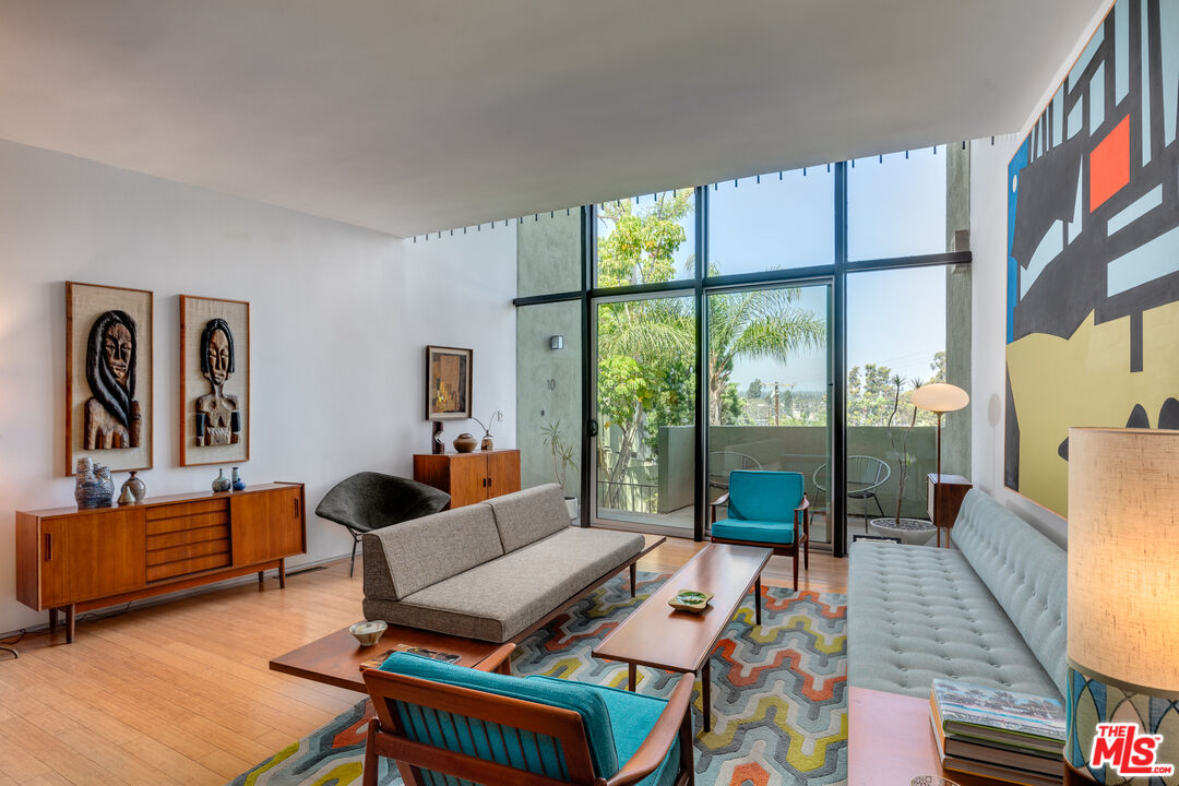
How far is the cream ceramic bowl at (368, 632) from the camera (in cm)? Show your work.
Opposite edges: (348, 627), (388, 627)
Actual span: about 16.1 cm
Apparent span = 388 - 348 = 40 px
Focal length: about 610 px
Depth = focal length * actual span / apparent span = 610 * 16.1 / 40 = 245.5 cm
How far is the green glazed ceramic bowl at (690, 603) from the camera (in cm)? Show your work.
Opposite edges: (669, 599), (708, 605)
Actual span: about 18.3 cm
Apparent span = sqrt((708 - 669)^2 + (605 - 599)^2) = 39 px
Depth = focal length * actual span / apparent span = 610 * 18.3 / 39 = 286.2 cm
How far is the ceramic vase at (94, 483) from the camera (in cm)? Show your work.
Opposite edges: (90, 457), (90, 508)
Actual span: about 30.0 cm
Apparent span = 508 - 457 = 51 px
Depth = focal length * actual span / apparent span = 610 * 30.0 / 51 = 358.8 cm
